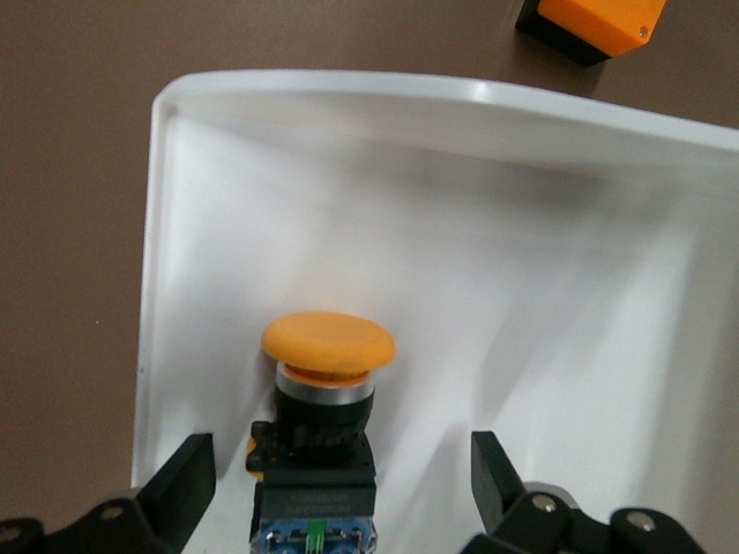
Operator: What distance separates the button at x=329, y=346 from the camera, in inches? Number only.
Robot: 4.9
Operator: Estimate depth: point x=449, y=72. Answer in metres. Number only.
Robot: 0.357
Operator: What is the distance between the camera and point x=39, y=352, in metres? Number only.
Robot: 0.331
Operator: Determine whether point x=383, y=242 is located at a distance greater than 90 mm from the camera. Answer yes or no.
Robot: yes
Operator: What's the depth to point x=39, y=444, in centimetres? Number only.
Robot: 34.3
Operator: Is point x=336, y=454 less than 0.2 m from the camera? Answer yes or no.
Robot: yes
